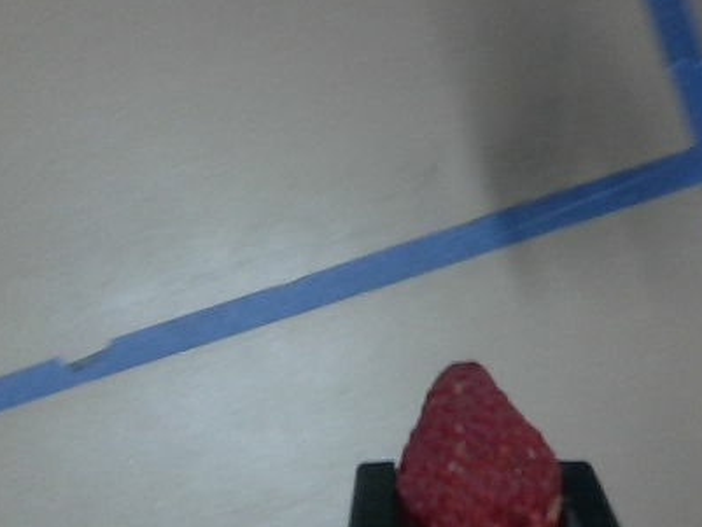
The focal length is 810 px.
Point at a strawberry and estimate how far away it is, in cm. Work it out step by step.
Location: (477, 489)
Opposite edges: (398, 474), (559, 474)
Apparent size = 559 - 398 = 161 px
Actual size: about 2.7 cm
Distance from the camera = focal length * actual size / apparent size = 810 * 2.7 / 161 = 13.6 cm
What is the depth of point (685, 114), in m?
0.207
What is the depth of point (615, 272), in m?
0.218
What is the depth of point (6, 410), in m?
0.238
